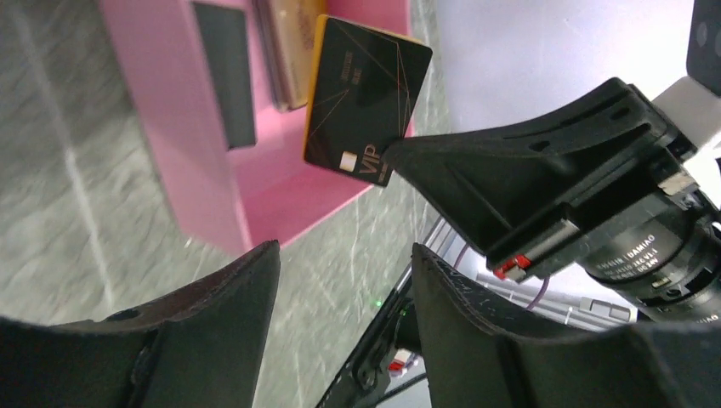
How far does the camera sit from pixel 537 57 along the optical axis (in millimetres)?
466

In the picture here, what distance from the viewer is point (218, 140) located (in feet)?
0.512

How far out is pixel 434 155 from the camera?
0.194 meters

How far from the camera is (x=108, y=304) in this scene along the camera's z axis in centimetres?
20.1

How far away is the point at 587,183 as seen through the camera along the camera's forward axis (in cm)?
16.2

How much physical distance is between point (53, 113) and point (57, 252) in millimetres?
67

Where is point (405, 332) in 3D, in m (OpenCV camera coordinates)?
(0.059, 0.164, 0.476)

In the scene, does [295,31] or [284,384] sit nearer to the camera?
[295,31]

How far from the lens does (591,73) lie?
1.460 ft

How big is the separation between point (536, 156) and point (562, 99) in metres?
0.385

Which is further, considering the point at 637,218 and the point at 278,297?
the point at 278,297

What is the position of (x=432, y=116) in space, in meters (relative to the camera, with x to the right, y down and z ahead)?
(0.096, -0.118, 0.483)

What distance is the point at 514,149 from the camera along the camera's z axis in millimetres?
173

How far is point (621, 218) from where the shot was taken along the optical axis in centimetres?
15.7

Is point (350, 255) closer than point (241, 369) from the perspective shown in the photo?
No

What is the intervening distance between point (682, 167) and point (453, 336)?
0.123 metres

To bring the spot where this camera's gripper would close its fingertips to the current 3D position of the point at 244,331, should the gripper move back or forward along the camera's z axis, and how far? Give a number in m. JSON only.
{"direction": "back", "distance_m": 0.044}

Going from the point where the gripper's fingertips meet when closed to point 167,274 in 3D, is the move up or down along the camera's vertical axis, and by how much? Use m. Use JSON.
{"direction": "down", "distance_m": 0.024}

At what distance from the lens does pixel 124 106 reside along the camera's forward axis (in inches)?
7.45

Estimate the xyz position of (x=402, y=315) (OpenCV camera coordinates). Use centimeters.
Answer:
(5.6, 14.3, 48.1)

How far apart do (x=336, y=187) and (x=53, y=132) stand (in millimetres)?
157

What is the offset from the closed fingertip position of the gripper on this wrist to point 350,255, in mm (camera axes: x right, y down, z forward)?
(-3, 34, 237)

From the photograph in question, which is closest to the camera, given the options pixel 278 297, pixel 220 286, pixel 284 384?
pixel 220 286

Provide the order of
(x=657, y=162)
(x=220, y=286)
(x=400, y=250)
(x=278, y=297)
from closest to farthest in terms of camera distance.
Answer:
1. (x=220, y=286)
2. (x=657, y=162)
3. (x=278, y=297)
4. (x=400, y=250)

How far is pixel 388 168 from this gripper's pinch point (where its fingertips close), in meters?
0.078

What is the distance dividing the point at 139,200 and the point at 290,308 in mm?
164

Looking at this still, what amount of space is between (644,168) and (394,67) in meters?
0.119
